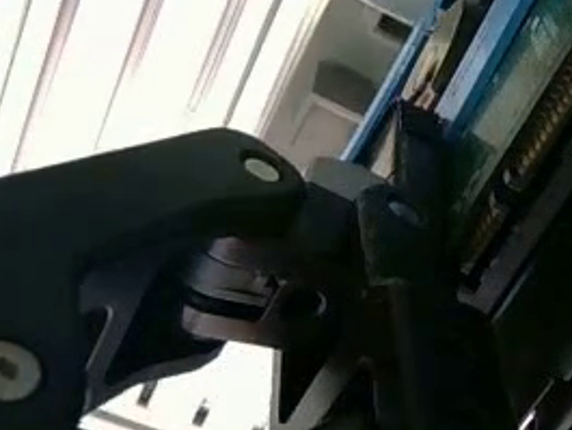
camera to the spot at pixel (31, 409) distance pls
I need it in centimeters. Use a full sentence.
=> The estimated depth of the spot at pixel (31, 409) from the camera is 7 centimeters.
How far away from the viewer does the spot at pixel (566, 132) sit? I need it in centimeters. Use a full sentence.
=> The estimated depth of the spot at pixel (566, 132) from the camera is 11 centimeters.
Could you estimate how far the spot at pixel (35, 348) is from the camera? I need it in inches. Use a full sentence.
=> From the viewpoint of this photo, the spot at pixel (35, 348) is 3 inches away.
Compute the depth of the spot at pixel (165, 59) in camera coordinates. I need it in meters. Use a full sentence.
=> In camera coordinates, the spot at pixel (165, 59) has a depth of 0.50 meters.
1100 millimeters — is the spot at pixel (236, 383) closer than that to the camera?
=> Yes
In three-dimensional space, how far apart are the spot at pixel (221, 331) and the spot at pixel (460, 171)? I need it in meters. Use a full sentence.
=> The distance of the spot at pixel (221, 331) from the spot at pixel (460, 171) is about 0.05 meters.
